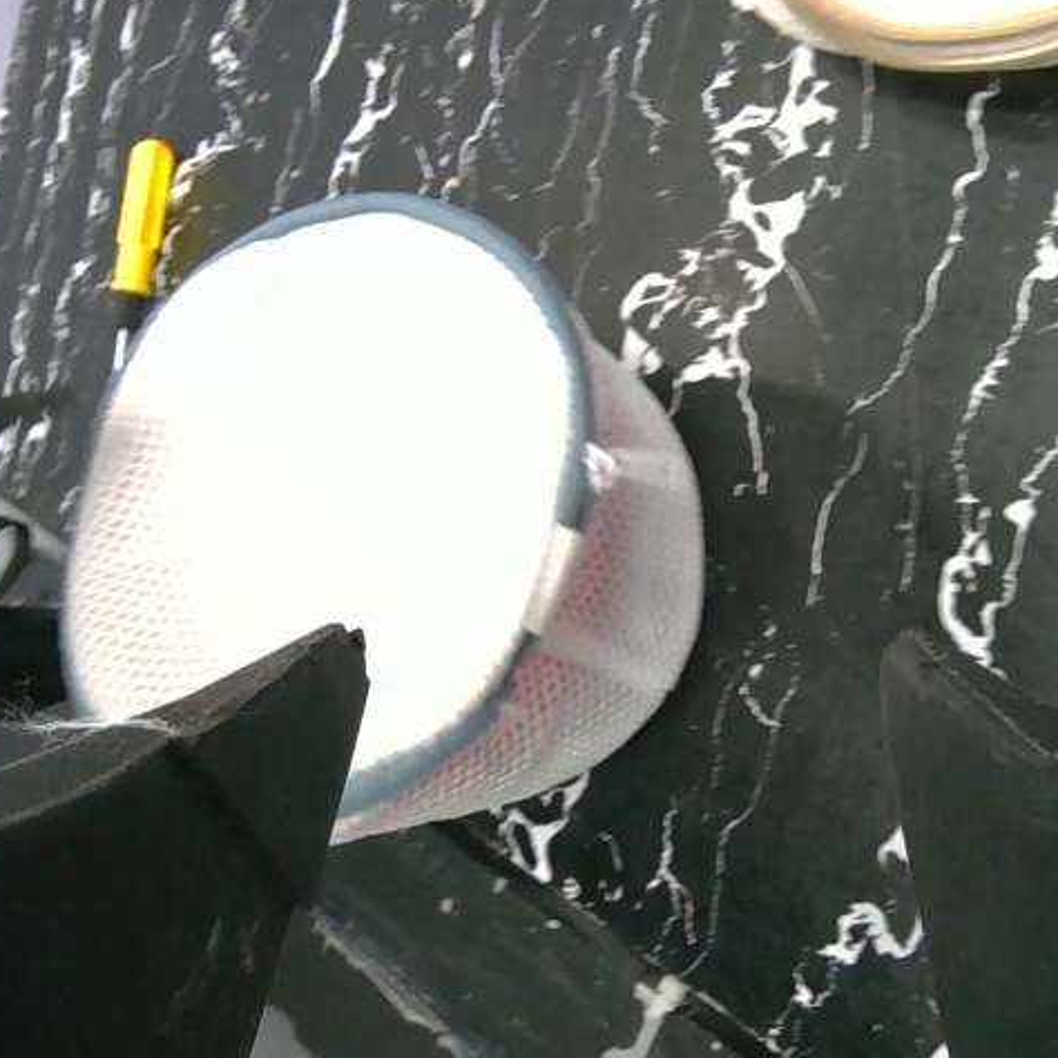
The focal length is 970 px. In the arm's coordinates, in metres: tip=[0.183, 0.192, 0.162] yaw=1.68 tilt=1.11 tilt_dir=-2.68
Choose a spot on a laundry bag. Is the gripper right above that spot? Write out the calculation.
Laundry bag: at (391, 465)
Spot straight below the gripper: (934, 648)
Error right in the image ≈ -0.092 m
Error up in the image ≈ 0.044 m
Image right, in the arm's axes = (cos(yaw), sin(yaw)) = (cos(1.68), sin(1.68)) = (-0.109, 0.994)
Image up, in the arm's axes = (-sin(yaw), cos(yaw)) = (-0.994, -0.109)
Move = error right * image right + error up * image up = -0.092 * (-0.109, 0.994) + 0.044 * (-0.994, -0.109) = (-0.034, -0.096) m
New position = tip + move = (0.183, 0.192) + (-0.034, -0.096) = (0.149, 0.096) m
Distance to move = sqrt((-0.034)^2 + (-0.096)^2) = 0.102 m
Lined up (within 0.02 m)? 0.102 >= 0.02, so no
